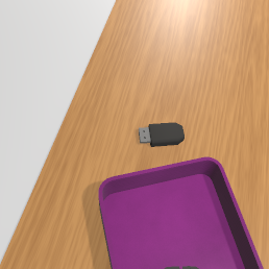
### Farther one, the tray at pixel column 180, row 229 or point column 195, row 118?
point column 195, row 118

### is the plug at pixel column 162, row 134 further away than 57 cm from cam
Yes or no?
no

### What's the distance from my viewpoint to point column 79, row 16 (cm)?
about 39.1 cm

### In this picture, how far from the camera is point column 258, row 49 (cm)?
about 37.7 cm

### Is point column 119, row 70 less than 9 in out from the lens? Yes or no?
no

